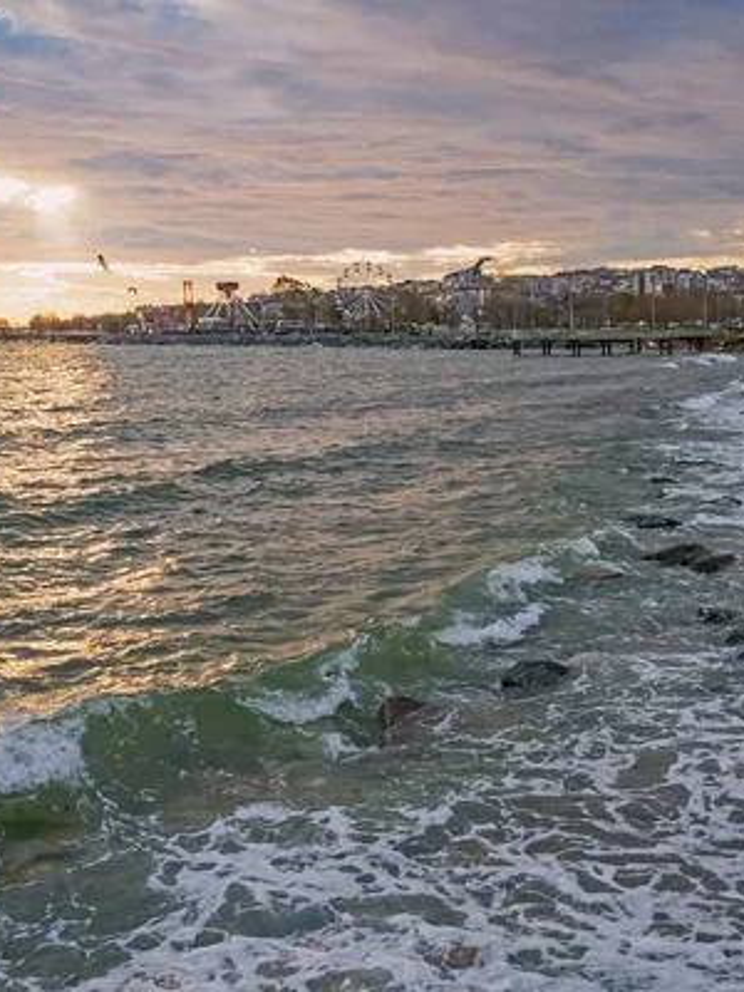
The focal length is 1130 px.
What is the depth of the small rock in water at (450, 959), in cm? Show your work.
Edges: (427, 959), (478, 956)
Real size ≈ 27.3 cm
Size in the image = √((478 - 427)² + (959 - 956)²) = 51 px
Distance from the camera = focal length × real size / size in the image = 1130 × 27.3 / 51 = 604.9 cm
